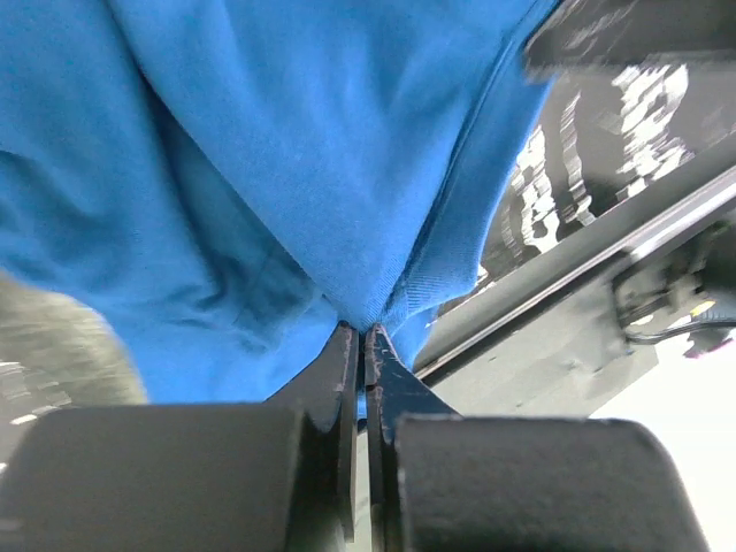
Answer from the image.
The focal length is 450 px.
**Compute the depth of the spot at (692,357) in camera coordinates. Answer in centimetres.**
40.8

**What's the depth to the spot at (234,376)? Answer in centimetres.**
22.8

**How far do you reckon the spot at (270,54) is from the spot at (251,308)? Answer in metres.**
0.111

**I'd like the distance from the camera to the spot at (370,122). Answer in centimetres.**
17.8

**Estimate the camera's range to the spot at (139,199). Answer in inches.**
6.9

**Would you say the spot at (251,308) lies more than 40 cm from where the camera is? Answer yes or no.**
No.

